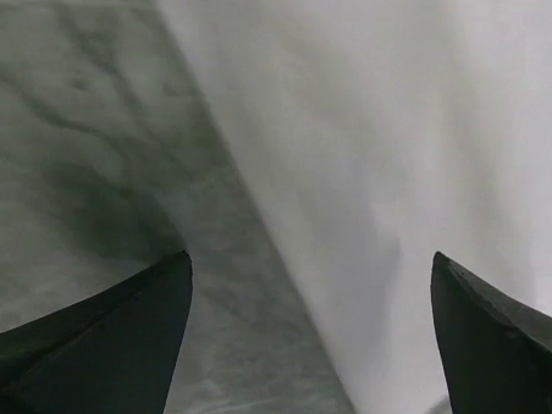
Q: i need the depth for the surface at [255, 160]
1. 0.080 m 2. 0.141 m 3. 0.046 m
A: 2
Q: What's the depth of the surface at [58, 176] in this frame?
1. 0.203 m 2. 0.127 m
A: 2
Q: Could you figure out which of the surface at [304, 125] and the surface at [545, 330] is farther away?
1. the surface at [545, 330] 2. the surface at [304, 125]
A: 2
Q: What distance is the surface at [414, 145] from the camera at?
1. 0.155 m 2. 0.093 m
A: 1
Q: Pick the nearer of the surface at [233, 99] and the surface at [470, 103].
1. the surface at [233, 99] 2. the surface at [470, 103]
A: 1
